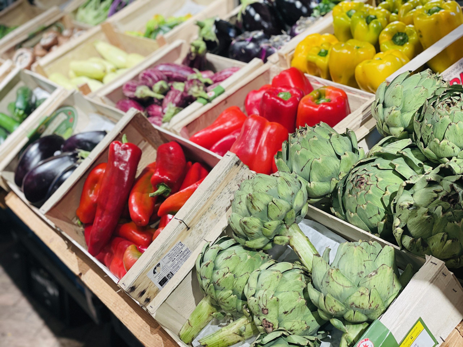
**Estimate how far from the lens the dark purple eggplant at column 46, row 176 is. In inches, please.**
Approx. 43.3 in.

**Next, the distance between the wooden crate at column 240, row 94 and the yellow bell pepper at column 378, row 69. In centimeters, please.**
Approx. 30.1 cm.

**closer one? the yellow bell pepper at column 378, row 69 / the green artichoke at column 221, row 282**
The green artichoke.

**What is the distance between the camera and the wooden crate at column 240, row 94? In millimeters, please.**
Approx. 1146 mm.

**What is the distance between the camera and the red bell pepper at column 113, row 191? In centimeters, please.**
Approx. 96.1 cm.

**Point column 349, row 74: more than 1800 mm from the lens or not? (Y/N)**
N.

